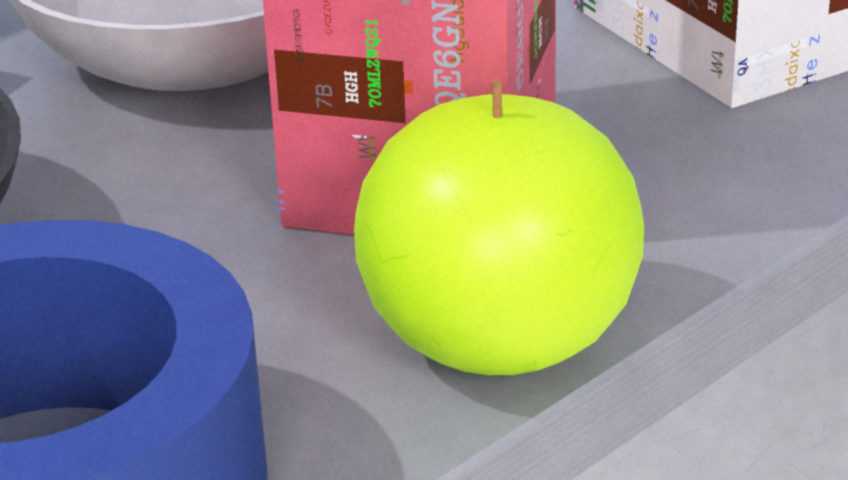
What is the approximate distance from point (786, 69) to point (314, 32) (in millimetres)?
185

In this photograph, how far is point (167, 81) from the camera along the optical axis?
0.622m

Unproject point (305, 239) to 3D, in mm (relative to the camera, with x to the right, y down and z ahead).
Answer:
(-36, 0, 564)

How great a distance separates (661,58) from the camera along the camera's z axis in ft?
2.145

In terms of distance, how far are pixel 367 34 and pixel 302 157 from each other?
0.048 meters

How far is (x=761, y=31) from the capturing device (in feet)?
2.019

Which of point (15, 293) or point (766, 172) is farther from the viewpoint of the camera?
point (766, 172)

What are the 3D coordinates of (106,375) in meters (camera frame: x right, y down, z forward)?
(-0.084, 0.036, 0.487)

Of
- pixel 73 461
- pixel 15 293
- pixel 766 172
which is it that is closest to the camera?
pixel 73 461

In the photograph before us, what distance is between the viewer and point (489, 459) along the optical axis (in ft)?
1.558

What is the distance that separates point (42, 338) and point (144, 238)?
39mm

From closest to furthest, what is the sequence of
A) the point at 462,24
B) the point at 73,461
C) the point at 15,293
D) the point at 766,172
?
the point at 73,461, the point at 15,293, the point at 462,24, the point at 766,172

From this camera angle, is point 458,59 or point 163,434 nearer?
point 163,434

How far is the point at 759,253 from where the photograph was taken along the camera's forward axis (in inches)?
21.63

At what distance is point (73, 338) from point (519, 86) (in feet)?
0.494

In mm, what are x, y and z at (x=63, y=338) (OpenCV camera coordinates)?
(-94, 26, 483)

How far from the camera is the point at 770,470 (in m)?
1.464

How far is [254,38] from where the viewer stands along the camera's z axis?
0.609 m

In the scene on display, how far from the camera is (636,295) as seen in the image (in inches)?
20.96

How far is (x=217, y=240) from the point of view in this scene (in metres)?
0.565

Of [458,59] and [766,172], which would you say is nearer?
[458,59]

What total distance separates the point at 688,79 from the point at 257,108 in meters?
0.150

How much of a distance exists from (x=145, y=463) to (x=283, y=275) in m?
0.151
